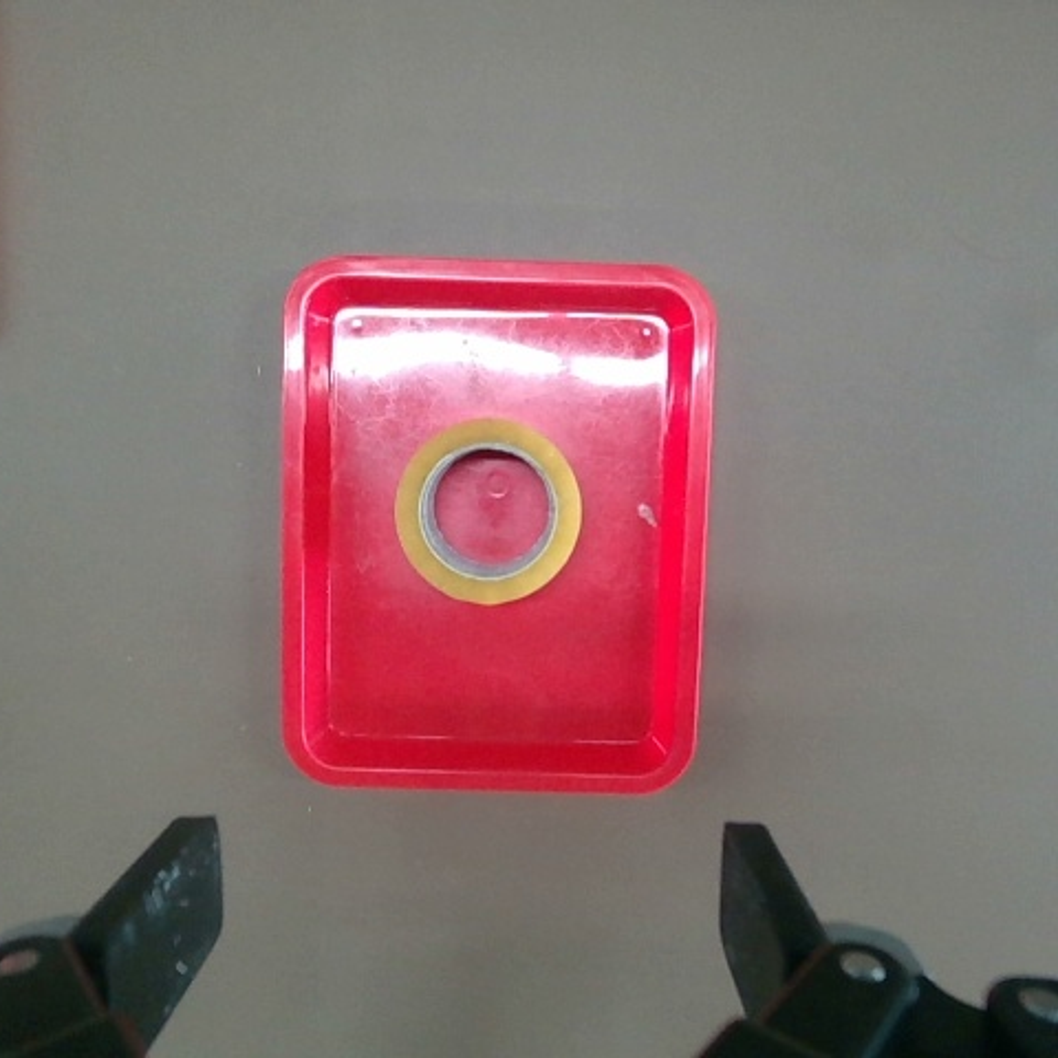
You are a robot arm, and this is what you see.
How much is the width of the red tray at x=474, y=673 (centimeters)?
Roughly 26.4cm.
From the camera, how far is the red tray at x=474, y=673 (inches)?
I'd say 22.4in.
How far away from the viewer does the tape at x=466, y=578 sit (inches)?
About 20.3in.
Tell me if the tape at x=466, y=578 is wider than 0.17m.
no
